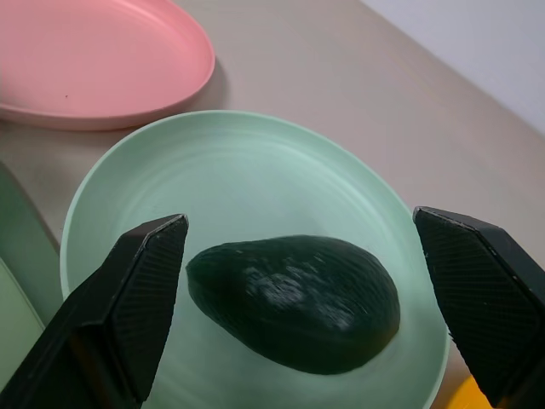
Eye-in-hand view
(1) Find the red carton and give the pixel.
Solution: No red carton in view, so I can't say.
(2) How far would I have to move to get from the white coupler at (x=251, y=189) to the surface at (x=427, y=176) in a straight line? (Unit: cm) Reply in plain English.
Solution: I don't see the white coupler anywhere in the frame.
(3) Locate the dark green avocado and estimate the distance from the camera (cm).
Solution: (x=299, y=302), 11.6 centimetres
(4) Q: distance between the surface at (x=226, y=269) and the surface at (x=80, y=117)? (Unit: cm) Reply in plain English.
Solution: My estimate is 11.3 centimetres.
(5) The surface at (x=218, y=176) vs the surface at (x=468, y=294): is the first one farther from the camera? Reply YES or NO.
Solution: YES
